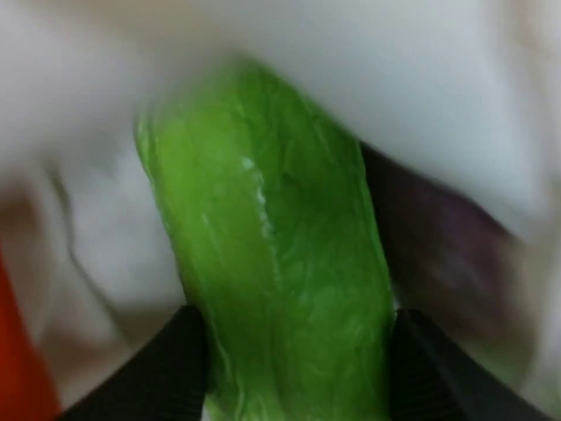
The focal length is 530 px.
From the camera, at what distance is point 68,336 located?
5.80 inches

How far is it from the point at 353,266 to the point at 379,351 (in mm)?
18

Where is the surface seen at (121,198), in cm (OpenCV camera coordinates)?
(-4.3, -0.3, 14.4)

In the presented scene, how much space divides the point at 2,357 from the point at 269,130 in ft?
0.225

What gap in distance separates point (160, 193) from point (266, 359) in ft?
0.123

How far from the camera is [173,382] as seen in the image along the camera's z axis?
0.291 ft

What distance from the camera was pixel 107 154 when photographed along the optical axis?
0.458ft

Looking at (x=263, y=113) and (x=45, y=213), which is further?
(x=45, y=213)

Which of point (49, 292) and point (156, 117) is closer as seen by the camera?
point (156, 117)

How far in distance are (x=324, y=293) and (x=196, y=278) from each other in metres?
0.025

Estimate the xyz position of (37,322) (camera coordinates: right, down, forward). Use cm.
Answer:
(-6.5, 3.0, 14.3)

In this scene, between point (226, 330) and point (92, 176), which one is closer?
point (226, 330)

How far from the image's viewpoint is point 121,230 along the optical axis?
14.6cm

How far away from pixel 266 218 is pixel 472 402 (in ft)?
0.147

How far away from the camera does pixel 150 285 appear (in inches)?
5.98

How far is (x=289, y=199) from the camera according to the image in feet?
0.317

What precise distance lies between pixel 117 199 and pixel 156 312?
1.40 inches

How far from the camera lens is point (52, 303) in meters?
0.144

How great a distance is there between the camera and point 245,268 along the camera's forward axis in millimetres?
98

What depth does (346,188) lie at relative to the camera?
10.1 centimetres

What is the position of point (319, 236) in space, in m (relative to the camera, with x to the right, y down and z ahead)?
(0.007, 0.005, 0.098)
